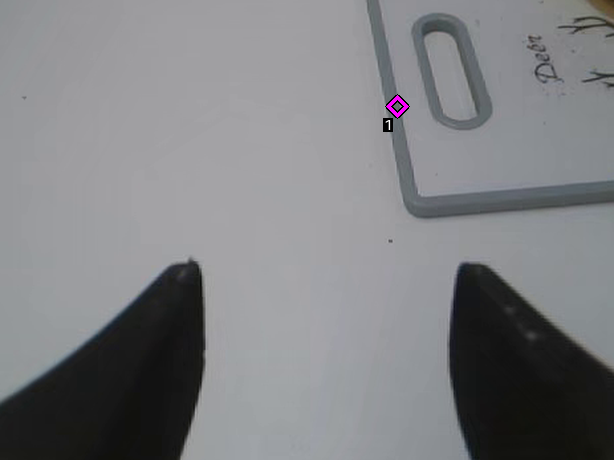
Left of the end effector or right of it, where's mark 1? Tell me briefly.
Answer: Mark 1? right.
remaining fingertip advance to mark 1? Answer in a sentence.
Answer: That'd be 12.5 inches.
